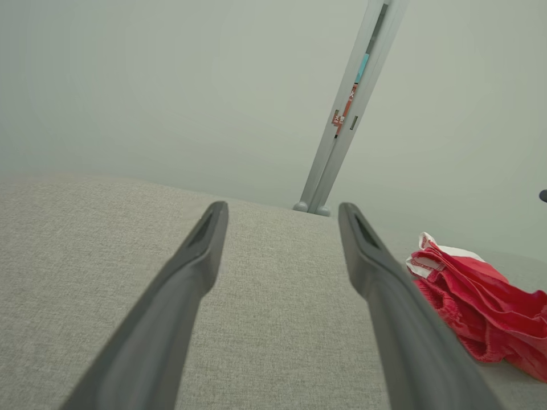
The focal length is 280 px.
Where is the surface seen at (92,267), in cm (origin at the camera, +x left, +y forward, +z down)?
(16.4, 25.0, 5.7)

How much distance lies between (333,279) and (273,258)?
0.072m

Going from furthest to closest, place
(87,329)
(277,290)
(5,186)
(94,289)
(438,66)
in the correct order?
(438,66) → (5,186) → (277,290) → (94,289) → (87,329)

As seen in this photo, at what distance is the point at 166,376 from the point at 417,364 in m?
0.052

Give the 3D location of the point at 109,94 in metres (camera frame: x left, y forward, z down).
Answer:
(0.371, 0.612, -0.252)

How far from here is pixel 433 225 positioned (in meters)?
0.846

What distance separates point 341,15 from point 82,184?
1.906ft

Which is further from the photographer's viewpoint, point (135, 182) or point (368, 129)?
point (368, 129)

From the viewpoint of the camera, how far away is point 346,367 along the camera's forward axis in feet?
0.755

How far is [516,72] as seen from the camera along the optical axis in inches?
25.09

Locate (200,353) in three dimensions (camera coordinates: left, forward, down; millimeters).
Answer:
(54, 210, 111)

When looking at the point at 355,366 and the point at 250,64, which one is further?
the point at 250,64

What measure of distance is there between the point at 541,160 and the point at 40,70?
1.296m

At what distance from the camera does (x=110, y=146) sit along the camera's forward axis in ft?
2.198

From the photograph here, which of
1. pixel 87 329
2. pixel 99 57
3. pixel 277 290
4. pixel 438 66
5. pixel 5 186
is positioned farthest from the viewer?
pixel 438 66

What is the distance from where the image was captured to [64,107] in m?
0.618

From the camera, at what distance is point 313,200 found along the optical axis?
78.1 cm

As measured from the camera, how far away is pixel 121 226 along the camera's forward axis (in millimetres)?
306

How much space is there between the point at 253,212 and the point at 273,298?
0.551 ft

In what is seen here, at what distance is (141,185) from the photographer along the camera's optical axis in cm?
40.7

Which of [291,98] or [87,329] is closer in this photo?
[87,329]

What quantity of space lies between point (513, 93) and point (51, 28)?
1.069 meters

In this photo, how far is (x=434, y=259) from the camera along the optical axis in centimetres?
31.3
